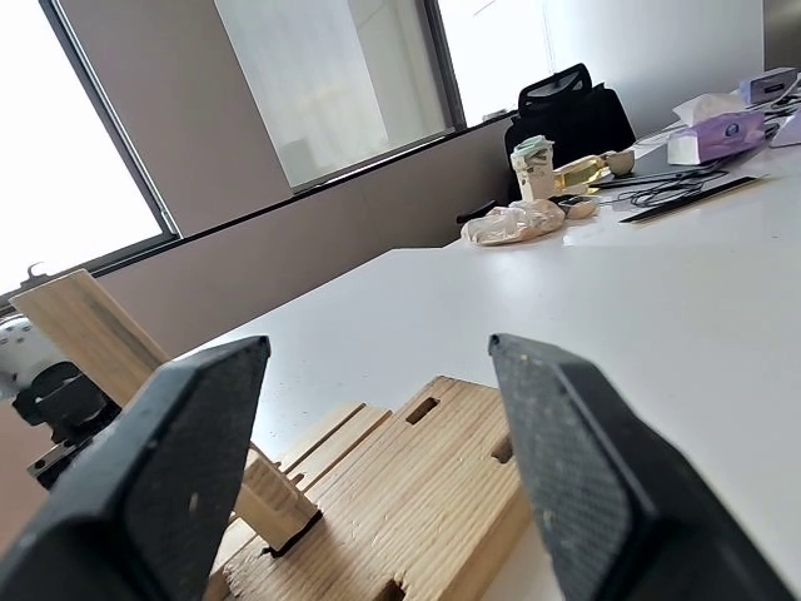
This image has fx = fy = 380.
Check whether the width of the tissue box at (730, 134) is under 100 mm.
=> yes
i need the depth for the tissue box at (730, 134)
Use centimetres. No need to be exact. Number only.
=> 68
